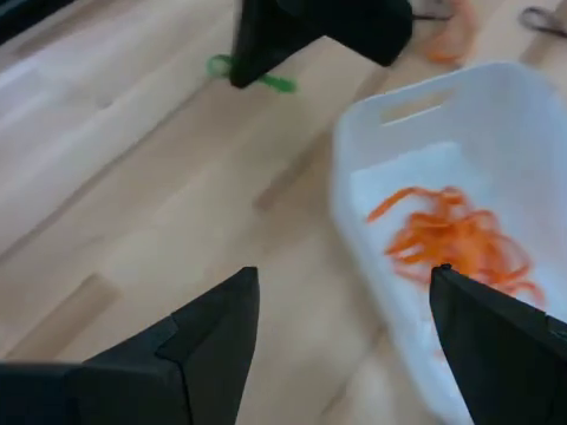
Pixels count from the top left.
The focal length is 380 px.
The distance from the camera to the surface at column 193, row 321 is 2.9 inches.
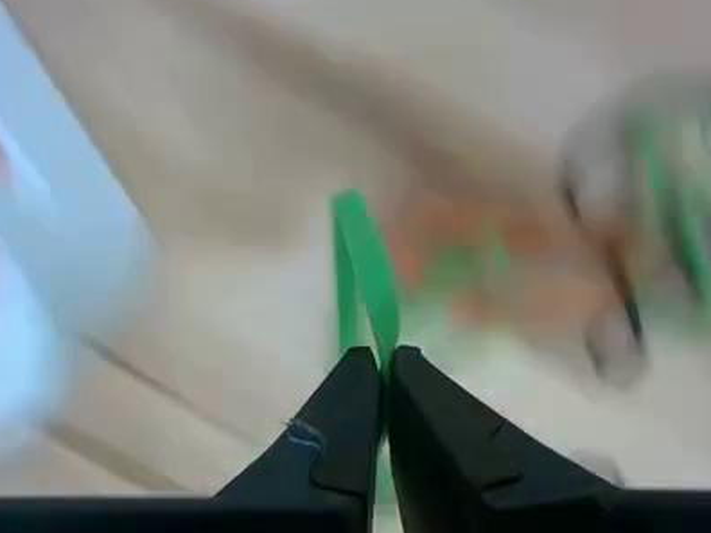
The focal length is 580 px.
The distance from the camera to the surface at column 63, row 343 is 8.3 inches.
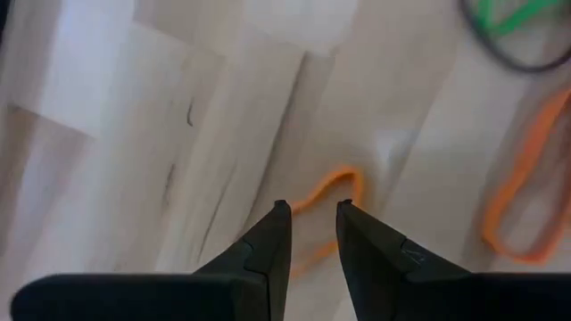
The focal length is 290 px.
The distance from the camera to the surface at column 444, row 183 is 4.8 inches.
